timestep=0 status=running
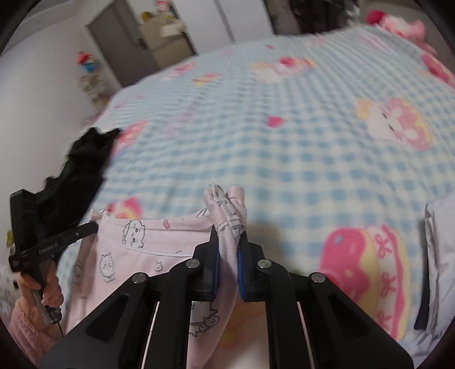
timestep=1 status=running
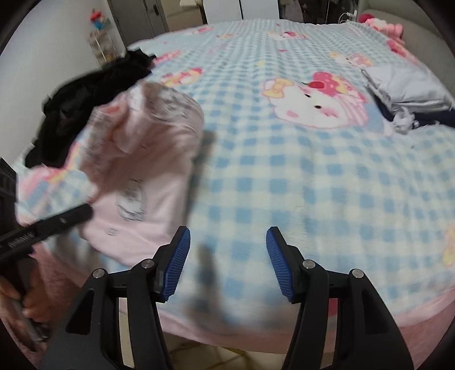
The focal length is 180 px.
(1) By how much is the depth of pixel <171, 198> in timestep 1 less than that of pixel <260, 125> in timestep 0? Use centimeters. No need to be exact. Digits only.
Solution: 13
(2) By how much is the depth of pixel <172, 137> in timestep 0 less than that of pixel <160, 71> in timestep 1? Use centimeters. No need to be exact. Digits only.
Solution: 6
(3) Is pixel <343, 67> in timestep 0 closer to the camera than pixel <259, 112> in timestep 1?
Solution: No
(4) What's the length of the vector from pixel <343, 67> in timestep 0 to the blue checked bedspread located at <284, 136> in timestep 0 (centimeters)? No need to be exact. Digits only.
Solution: 33
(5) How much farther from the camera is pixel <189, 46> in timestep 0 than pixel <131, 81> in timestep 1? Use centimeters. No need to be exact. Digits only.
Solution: 99
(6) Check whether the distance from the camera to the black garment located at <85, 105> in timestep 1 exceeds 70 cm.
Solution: No
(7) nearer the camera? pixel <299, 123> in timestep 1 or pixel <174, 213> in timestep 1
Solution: pixel <174, 213> in timestep 1
